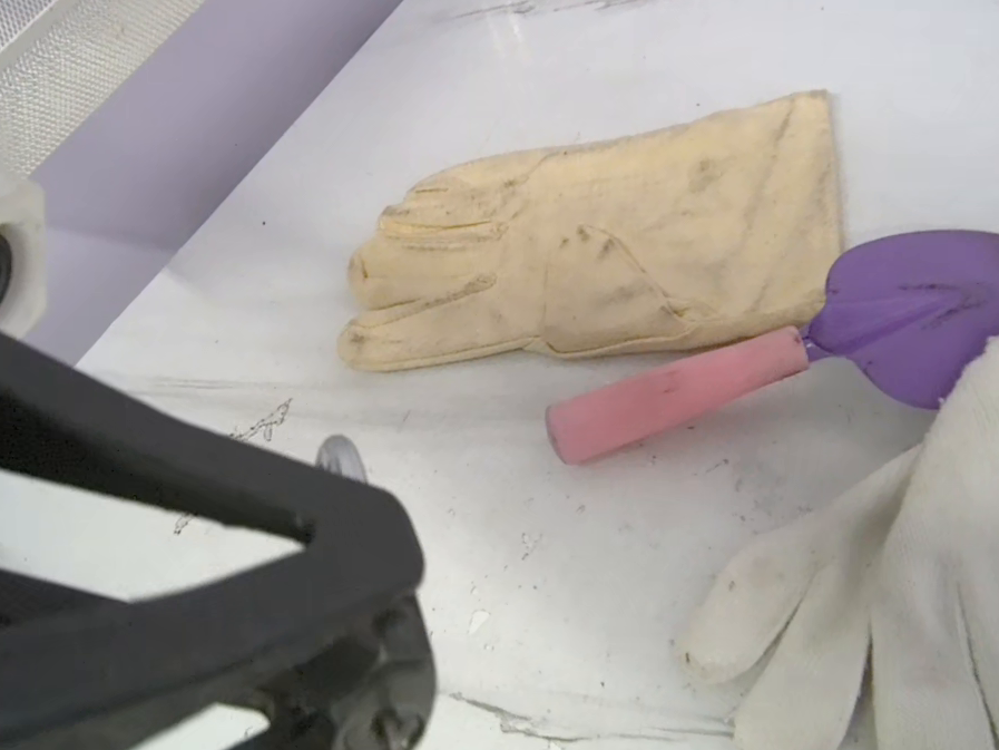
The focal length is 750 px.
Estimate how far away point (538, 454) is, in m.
0.337
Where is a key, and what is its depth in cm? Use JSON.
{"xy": [393, 743], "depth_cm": 10.4}
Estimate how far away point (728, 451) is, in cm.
30.3
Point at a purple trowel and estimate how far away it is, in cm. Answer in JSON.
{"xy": [958, 305], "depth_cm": 27.2}
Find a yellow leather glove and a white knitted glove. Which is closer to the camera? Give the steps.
Yellow leather glove: at (613, 247), depth ≈ 36.8 cm
White knitted glove: at (983, 595), depth ≈ 23.6 cm
Comparison: 23.6 < 36.8
Answer: white knitted glove
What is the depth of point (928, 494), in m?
0.243
